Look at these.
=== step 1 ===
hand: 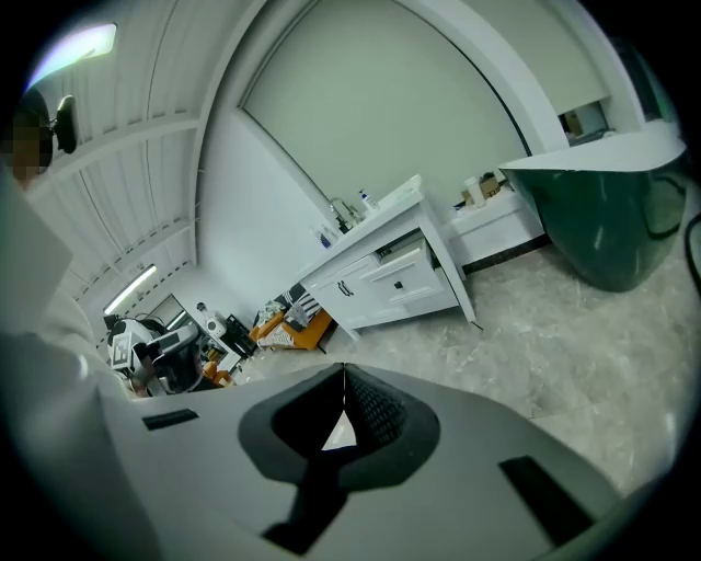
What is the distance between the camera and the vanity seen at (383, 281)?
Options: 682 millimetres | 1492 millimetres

682 millimetres

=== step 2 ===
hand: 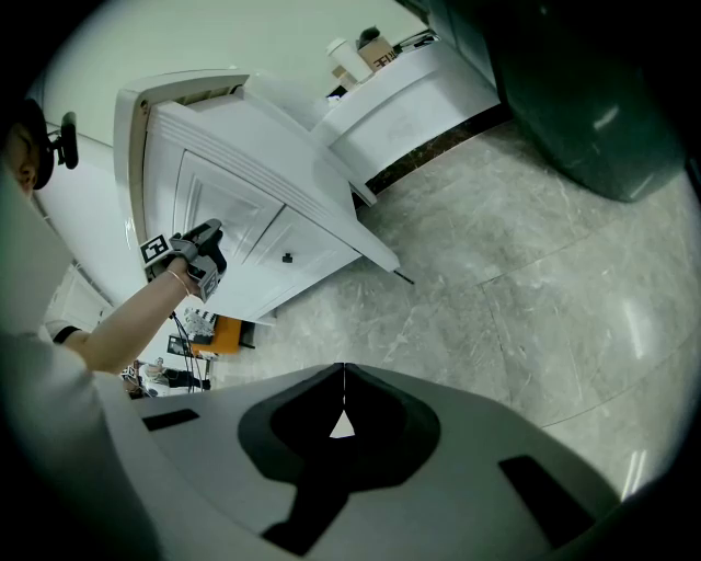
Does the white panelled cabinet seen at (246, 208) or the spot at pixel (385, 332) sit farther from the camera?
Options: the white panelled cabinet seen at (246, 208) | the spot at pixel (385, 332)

the spot at pixel (385, 332)

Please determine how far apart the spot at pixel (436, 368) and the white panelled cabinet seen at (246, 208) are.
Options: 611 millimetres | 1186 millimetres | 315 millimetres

611 millimetres

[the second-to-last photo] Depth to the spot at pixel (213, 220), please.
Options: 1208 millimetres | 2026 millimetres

2026 millimetres

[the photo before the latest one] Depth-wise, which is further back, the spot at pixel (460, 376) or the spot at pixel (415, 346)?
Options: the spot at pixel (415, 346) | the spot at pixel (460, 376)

the spot at pixel (415, 346)

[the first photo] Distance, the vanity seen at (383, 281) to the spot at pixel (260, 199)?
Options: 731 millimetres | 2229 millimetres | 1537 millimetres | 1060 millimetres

1537 millimetres

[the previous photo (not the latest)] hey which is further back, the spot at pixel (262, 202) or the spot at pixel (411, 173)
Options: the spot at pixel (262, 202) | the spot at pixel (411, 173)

the spot at pixel (262, 202)

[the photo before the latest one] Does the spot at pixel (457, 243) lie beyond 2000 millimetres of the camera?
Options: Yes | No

No

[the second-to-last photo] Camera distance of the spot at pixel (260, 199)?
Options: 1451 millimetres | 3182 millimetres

1451 millimetres

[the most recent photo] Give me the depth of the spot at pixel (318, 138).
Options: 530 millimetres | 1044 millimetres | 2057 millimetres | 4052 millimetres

530 millimetres

